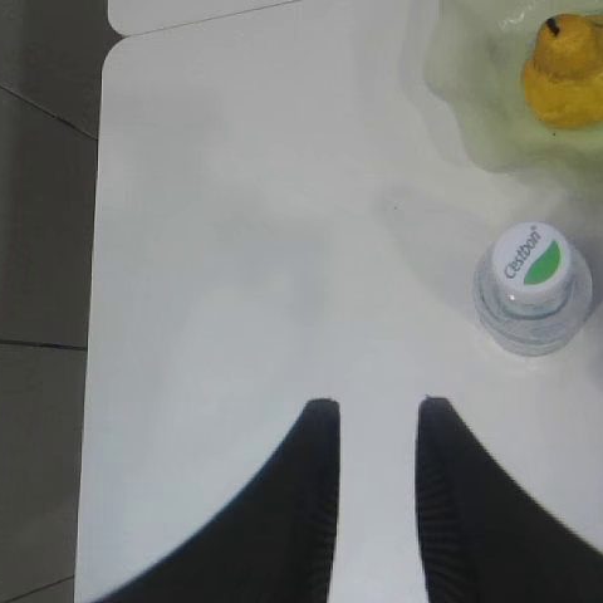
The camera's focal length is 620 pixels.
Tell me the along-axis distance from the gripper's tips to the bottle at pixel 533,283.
~5.3 inches

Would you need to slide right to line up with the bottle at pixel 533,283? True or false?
true

